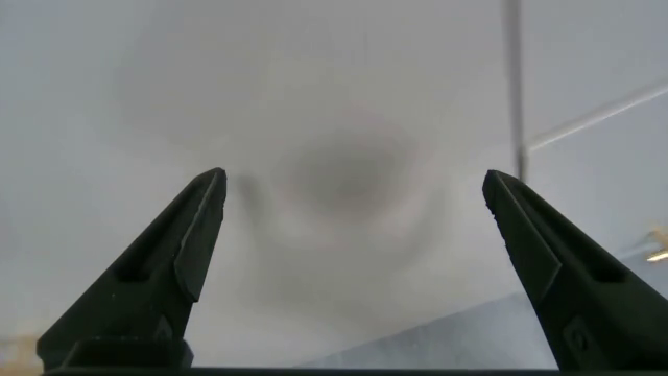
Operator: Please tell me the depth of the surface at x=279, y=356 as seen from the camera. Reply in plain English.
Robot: The surface at x=279, y=356 has a depth from the camera of 45.1 cm.
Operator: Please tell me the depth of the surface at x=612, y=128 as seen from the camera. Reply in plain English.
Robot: The surface at x=612, y=128 has a depth from the camera of 19.9 cm.
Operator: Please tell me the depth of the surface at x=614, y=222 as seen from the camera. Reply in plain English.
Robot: The surface at x=614, y=222 has a depth from the camera of 33.8 cm.
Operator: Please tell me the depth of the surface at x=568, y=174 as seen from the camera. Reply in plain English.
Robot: The surface at x=568, y=174 has a depth from the camera of 23.2 cm.
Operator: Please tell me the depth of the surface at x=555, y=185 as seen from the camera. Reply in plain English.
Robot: The surface at x=555, y=185 has a depth from the camera of 23.8 cm.
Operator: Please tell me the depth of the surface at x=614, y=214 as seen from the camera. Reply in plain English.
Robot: The surface at x=614, y=214 has a depth from the camera of 32.0 cm.
